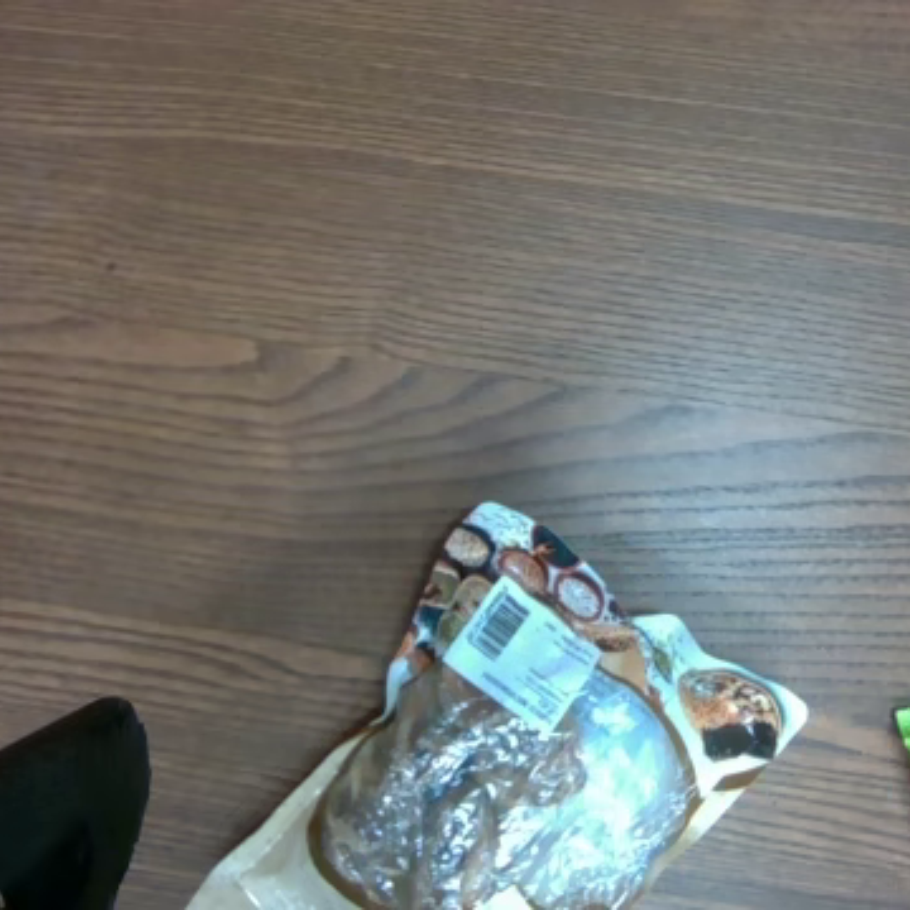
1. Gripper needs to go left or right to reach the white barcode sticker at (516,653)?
Left
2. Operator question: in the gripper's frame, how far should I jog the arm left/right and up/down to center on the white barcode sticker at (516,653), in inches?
Left 0.8 in, then down 5.0 in
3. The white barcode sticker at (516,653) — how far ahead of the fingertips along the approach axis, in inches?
Roughly 6.8 in
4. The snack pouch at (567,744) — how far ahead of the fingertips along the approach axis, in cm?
Roughly 15.4 cm
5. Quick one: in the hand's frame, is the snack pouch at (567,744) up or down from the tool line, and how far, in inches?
Down 6.1 in
